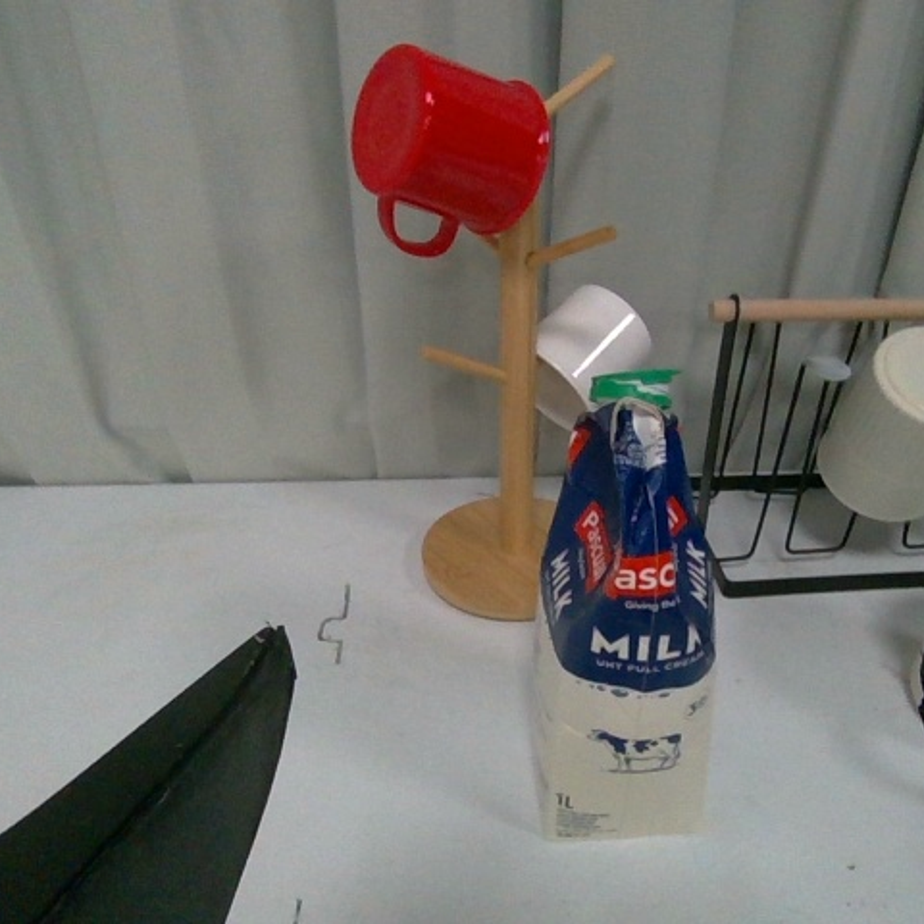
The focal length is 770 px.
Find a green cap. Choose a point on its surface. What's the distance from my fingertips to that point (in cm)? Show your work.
Where the fingertips would meet: pixel (592, 635), depth ≈ 10.2 cm
Green cap: pixel (641, 384), depth ≈ 27.8 cm
Ahead = object depth − fingertip depth = 27.8 − 10.2 = 17.6 cm
Right of the fingertips ≈ 3.3 cm
Down from the fingertips ≈ -5.4 cm
Straight-line distance = √(ahead² + right² + down²) = √(17.6² + 3.3² + (-5.4)²) = 18.7 cm
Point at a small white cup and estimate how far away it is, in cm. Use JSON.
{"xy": [911, 422], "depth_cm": 40.7}
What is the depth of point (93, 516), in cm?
56.3
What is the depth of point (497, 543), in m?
0.518
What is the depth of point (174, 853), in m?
0.073
